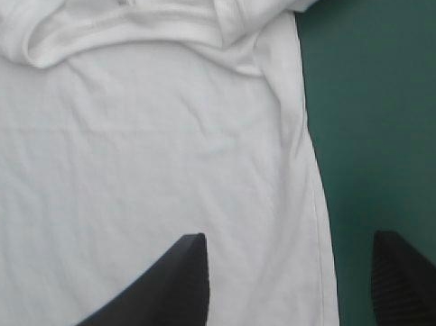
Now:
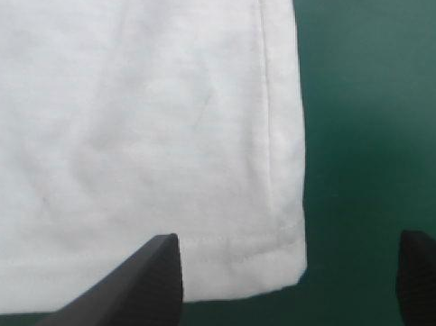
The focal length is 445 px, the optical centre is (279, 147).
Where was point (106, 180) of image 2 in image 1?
out of view
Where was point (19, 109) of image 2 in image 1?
[213, 308]
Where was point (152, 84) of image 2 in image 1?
[271, 301]
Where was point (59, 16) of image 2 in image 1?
[236, 270]
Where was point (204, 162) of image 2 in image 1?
out of view
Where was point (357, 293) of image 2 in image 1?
out of view
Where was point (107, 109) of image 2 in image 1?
[251, 311]
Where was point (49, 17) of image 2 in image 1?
[232, 270]
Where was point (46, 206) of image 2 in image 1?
out of view
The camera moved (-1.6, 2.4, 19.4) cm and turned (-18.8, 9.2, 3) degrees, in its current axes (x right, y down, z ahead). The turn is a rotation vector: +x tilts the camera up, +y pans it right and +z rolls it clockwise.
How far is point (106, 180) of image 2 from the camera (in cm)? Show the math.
Same point in image 1: out of view, so can't triangulate
Depth ≈ 15.0 cm
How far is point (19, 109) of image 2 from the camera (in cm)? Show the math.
Same point in image 1: (213, 308)
Lens distortion: small
With the camera's turn undone = (213, 308) rotated by (18.8, -9.2, -3) degrees = (148, 163)
Parallax in x = 148 - 19 = 129 px
Pixels from centre = 148 - 279 = -131 px
Depth = (focal length · move right - pixels from centre · move ahead) / parallax = (445 · (-1.6) - (-131) · 19.4) / 129 = (-712 - (-2541.4)) / 129 = 1829.4 / 129 = 14.2 cm
